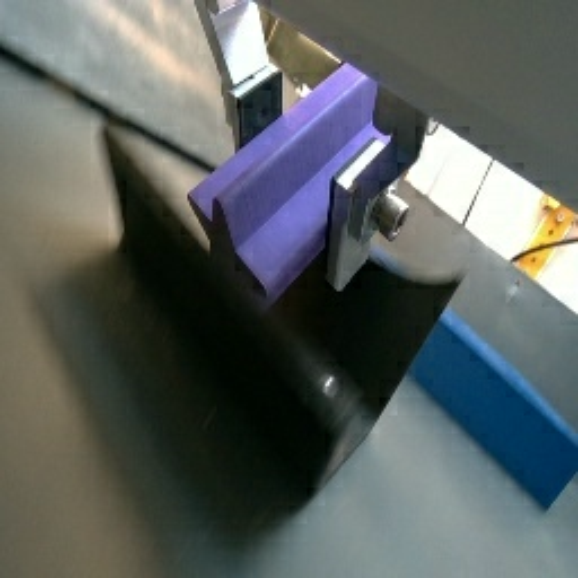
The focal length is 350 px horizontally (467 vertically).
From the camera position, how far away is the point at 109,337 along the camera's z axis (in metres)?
0.112

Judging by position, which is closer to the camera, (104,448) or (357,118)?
(104,448)

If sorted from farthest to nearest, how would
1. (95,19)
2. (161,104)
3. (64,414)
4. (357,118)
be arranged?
(161,104) → (95,19) → (357,118) → (64,414)

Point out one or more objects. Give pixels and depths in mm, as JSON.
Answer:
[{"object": "dark fixture", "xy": [249, 373], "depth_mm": 114}]

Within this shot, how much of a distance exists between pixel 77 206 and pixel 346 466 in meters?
0.147

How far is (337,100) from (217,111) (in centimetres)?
35.0

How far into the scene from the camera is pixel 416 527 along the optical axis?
145mm

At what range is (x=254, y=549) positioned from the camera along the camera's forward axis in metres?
0.090

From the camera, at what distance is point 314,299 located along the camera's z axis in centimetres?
19.1

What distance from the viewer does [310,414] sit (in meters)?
0.099

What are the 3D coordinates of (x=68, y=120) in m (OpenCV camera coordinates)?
(-0.145, -0.085, 0.236)

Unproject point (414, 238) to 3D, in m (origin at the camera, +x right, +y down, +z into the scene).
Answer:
(0.221, -0.064, 0.589)

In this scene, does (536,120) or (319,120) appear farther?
(319,120)

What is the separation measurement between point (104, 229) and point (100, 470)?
0.104 m

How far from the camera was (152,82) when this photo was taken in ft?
1.136

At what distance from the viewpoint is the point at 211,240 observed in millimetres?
113

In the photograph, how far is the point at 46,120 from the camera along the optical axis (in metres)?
0.211

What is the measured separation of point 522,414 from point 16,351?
33.8 centimetres
